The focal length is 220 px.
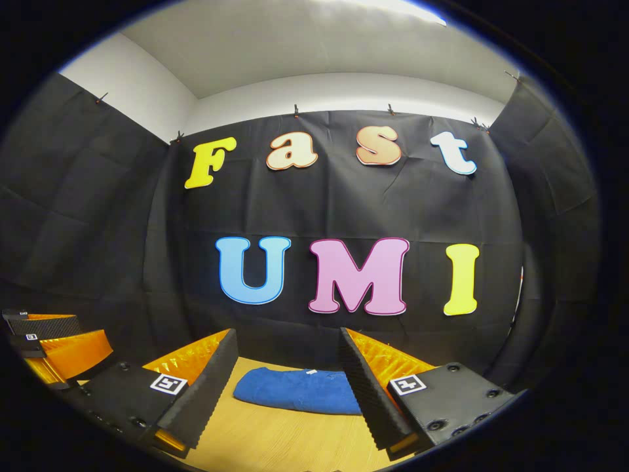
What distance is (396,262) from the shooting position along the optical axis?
2.272 ft

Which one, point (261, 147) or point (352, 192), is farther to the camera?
point (261, 147)

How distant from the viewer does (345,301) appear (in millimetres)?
698

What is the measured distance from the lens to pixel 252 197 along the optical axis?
882mm

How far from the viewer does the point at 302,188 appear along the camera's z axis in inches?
34.05

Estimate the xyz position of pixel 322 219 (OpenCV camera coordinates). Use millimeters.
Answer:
(30, -72, 802)

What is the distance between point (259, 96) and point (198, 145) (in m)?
0.730

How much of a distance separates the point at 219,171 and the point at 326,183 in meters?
0.565

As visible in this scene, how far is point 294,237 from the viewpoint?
0.797m

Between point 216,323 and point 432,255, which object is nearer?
point 432,255

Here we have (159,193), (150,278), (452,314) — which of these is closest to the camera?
(452,314)

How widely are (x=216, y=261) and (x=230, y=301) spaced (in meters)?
0.202

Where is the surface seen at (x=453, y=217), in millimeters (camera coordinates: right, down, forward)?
(570, -88, 721)

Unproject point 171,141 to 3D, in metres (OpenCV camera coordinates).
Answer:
(-1.011, -0.808, 1.134)

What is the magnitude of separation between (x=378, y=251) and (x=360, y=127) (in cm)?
72.6

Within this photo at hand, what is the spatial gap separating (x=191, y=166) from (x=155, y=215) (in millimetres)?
396

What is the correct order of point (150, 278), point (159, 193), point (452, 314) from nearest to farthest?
point (452, 314) < point (150, 278) < point (159, 193)

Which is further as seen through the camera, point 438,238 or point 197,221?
point 197,221

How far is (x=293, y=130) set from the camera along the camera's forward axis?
0.994 meters

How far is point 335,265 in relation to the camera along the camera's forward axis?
28.84 inches

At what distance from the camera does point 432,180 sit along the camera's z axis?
2.575 feet

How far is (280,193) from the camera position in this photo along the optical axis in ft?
2.872

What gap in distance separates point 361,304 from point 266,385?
0.477 meters
